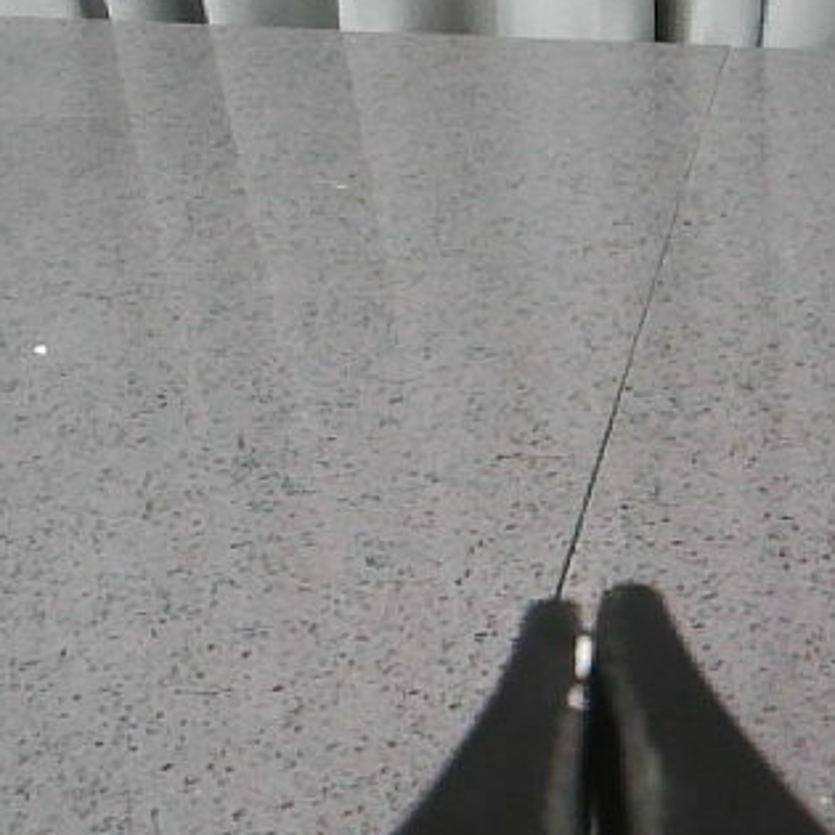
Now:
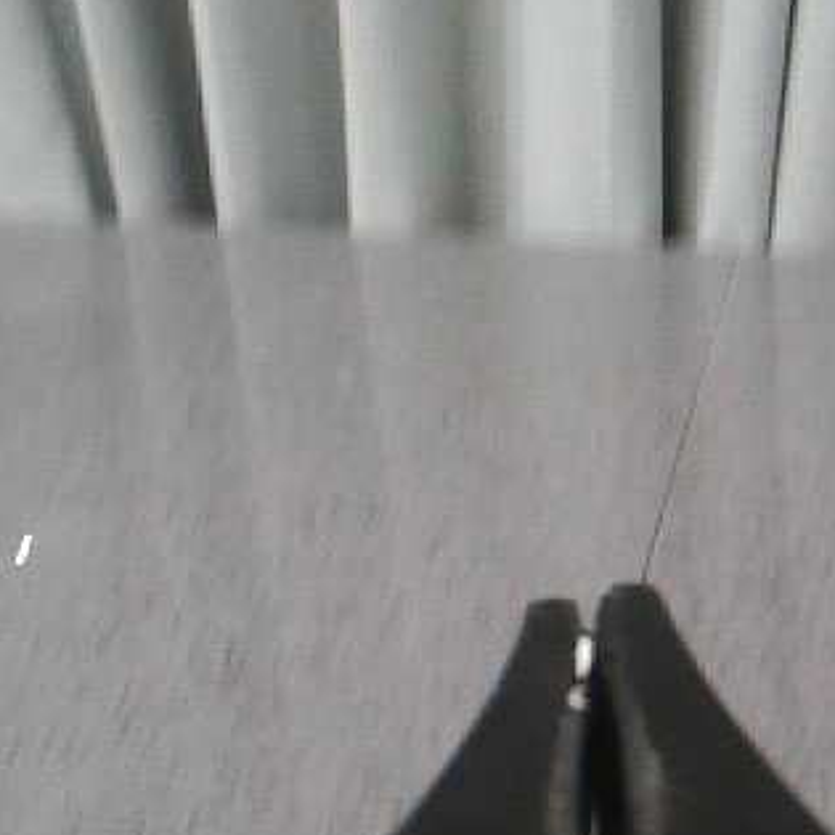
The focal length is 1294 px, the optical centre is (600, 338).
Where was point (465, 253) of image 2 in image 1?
[455, 54]
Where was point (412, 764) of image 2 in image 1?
[411, 542]
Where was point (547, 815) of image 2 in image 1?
on the gripper
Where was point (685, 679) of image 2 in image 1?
on the gripper
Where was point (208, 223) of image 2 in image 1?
[198, 27]
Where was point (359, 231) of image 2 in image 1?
[348, 36]
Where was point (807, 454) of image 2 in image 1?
[788, 252]
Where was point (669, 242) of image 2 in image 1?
[659, 45]
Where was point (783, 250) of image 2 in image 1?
[773, 49]
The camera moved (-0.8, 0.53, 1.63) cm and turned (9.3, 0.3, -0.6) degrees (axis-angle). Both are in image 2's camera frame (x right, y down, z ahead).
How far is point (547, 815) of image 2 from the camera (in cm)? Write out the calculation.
Match in image 1: it moves with the camera, so can't triangulate
Depth by eye ≈ 7.9 cm
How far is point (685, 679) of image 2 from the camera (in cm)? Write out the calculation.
Match in image 1: it moves with the camera, so can't triangulate
Depth by eye ≈ 9.6 cm
